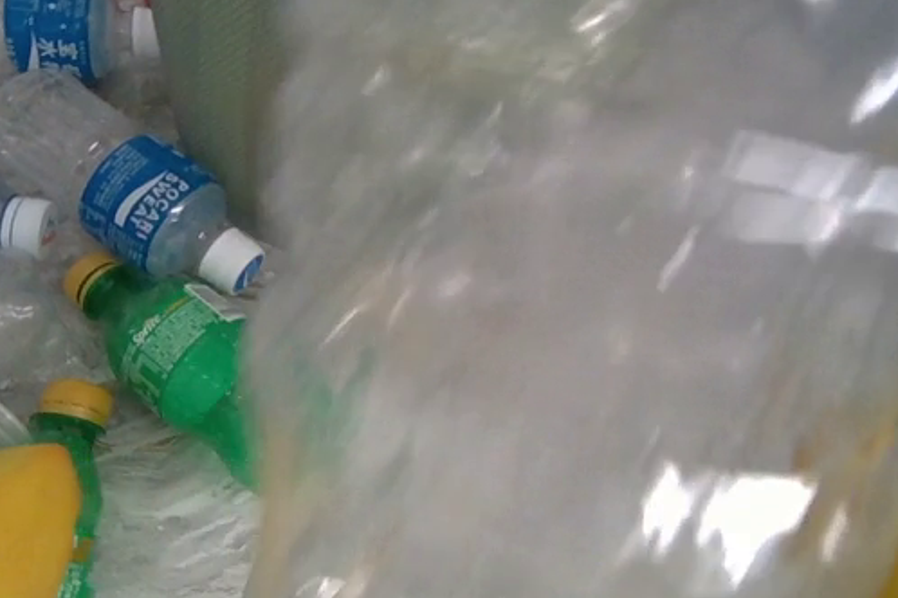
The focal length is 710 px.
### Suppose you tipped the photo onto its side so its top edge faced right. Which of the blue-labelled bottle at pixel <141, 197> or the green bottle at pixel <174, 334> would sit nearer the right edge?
the blue-labelled bottle

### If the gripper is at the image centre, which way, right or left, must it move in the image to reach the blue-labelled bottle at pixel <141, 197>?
left

